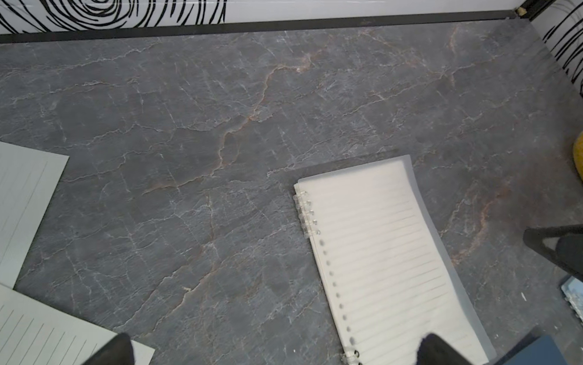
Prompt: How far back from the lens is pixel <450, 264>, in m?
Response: 0.339

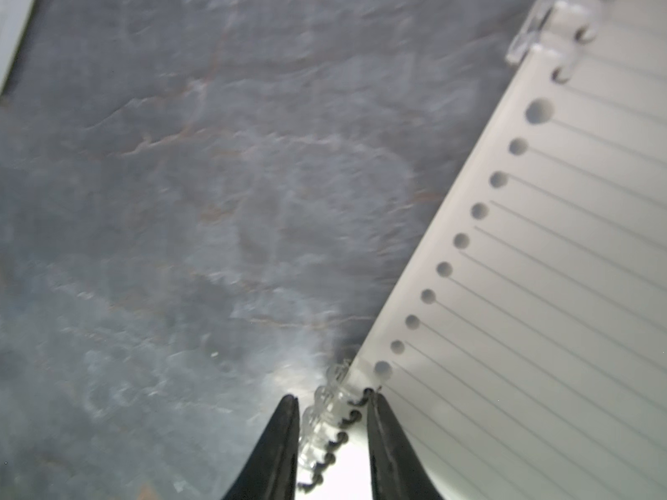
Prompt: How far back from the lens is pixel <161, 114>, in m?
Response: 0.136

